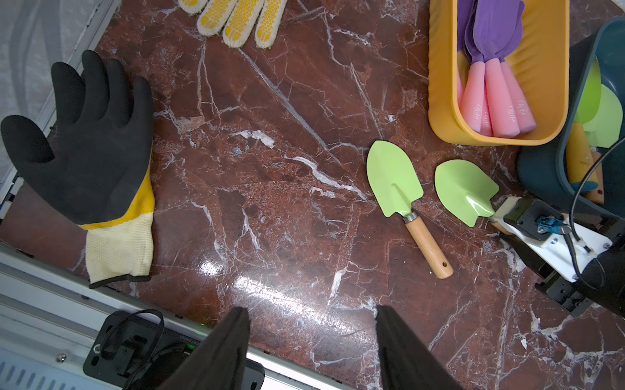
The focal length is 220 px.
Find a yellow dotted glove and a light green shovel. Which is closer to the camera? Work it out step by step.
Yellow dotted glove: pixel (235, 27), depth ≈ 28.1 cm
Light green shovel: pixel (394, 180), depth ≈ 31.1 cm
Depths: 28.1 < 31.1
Closer to the camera: yellow dotted glove
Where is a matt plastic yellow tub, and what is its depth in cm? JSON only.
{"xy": [539, 61], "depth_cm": 30.7}
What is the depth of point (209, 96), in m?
0.28
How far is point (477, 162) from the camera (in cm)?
33.5
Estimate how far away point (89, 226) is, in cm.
24.9
